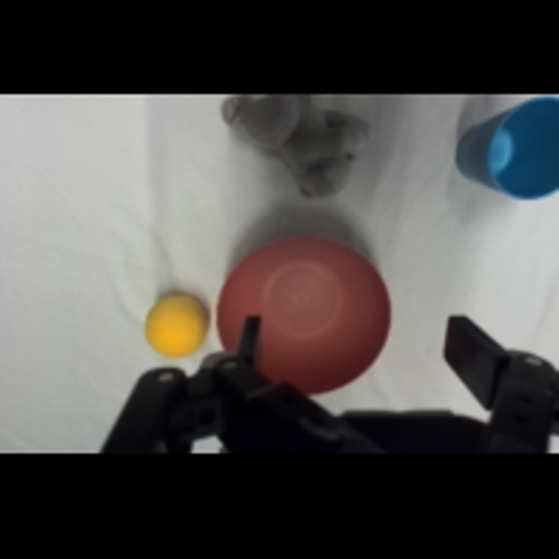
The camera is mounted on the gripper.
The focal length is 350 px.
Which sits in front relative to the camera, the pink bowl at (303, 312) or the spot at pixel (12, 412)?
The pink bowl at (303, 312), by the look of it.

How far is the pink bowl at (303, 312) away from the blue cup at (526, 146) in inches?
Roughly 11.1 inches in a straight line.

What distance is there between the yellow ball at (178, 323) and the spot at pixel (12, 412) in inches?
Looks like 11.6 inches.

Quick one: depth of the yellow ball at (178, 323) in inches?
The yellow ball at (178, 323) sits about 14.6 inches away.

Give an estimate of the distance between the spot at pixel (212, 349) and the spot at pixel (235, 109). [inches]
Around 10.7 inches.

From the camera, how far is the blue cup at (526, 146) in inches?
About 12.8 inches from the camera.

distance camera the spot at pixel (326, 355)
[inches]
About 15.7 inches.

